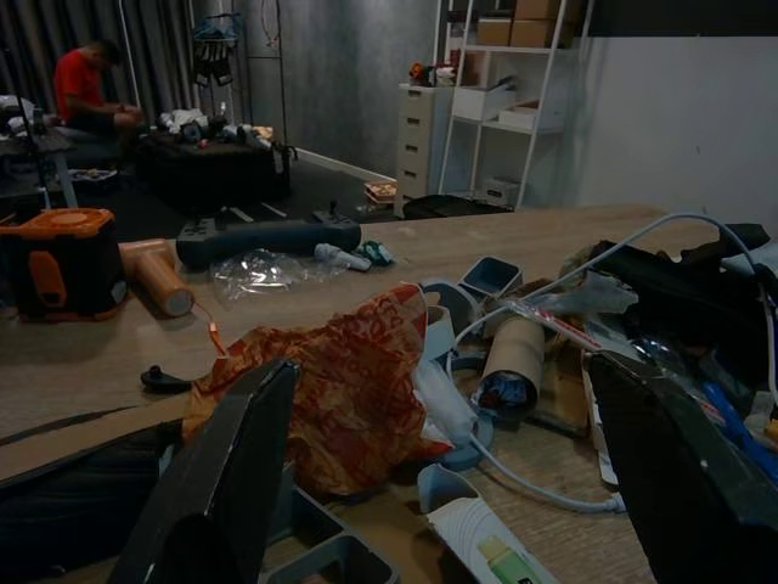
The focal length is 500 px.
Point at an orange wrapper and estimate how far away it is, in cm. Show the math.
Pixel: (348, 388)
Edges: (292, 330), (342, 495)
Apparent span = sqrt((342 - 292)^2 + (495 - 330)^2) = 172 px
Physical span: about 10.5 cm
Distance = focal length * physical span / apparent span = 500 * 10.5 / 172 = 30.5 cm
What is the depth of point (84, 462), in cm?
24.7
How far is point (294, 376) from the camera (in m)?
0.105
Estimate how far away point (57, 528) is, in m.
0.225
